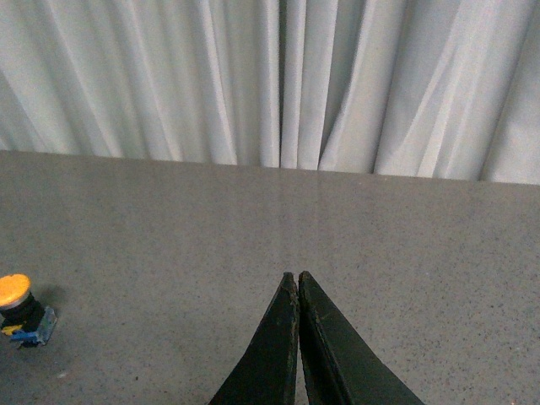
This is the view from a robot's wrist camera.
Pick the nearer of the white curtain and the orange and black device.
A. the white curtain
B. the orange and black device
B.
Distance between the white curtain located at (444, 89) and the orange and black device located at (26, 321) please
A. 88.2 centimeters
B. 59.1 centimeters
B.
